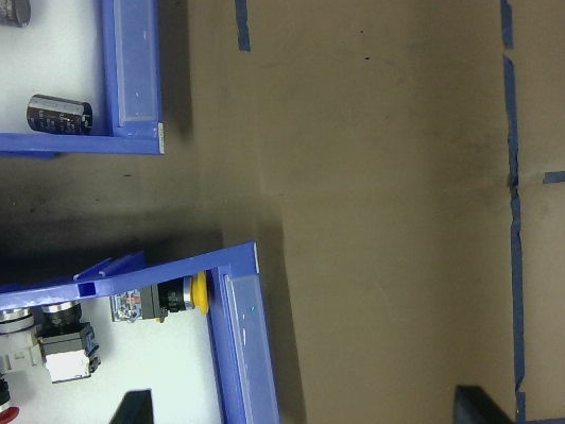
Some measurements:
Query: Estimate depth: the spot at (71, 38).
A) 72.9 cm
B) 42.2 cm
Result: B)
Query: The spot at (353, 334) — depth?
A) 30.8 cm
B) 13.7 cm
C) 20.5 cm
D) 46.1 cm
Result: D)
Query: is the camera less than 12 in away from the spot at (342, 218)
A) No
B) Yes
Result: A)
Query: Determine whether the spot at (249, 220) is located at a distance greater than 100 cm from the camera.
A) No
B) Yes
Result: A)
